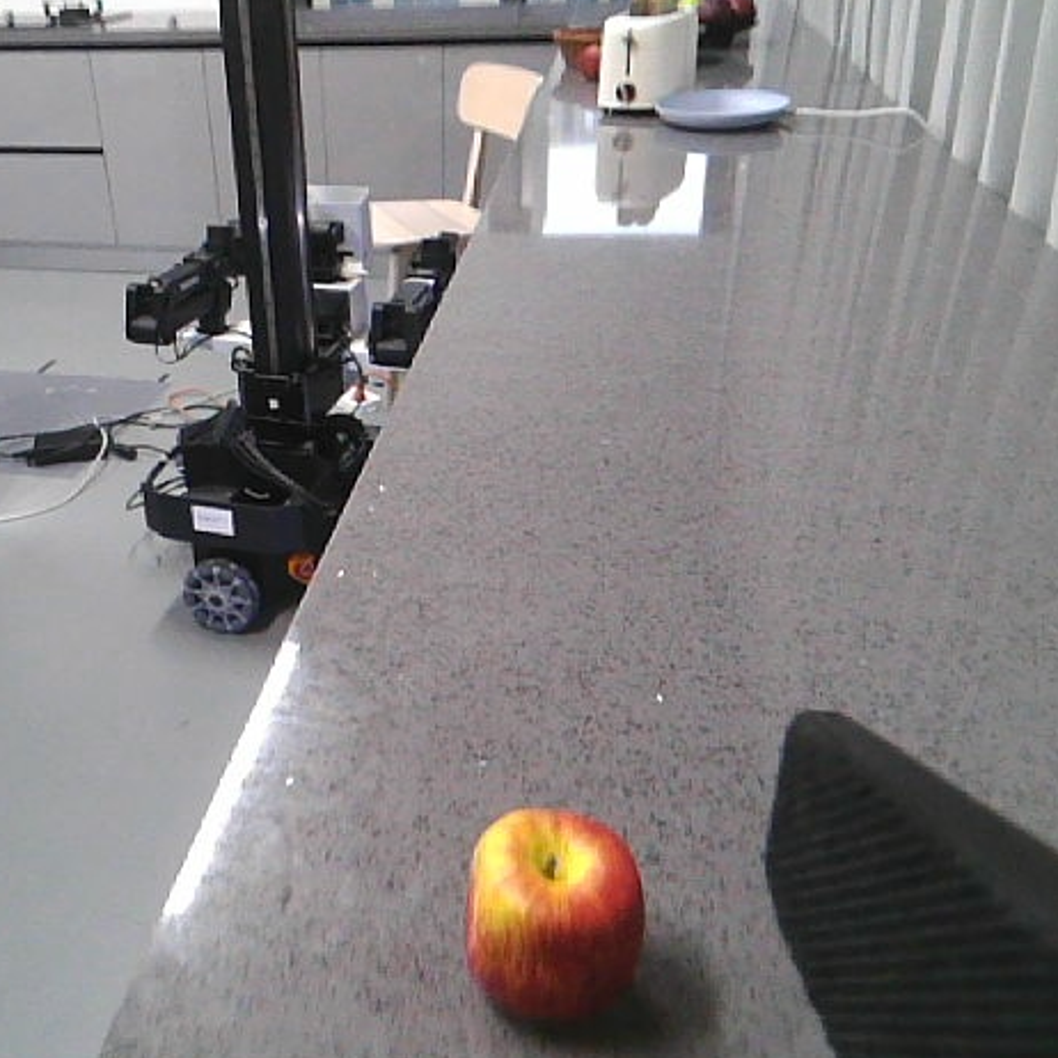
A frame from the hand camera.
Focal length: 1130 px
[INFO] true width of the apple: 7 cm
[INFO] deeper of the blue plate and the speckled grey countertop: the blue plate
[INFO] distant one of the white toaster, the apple: the white toaster
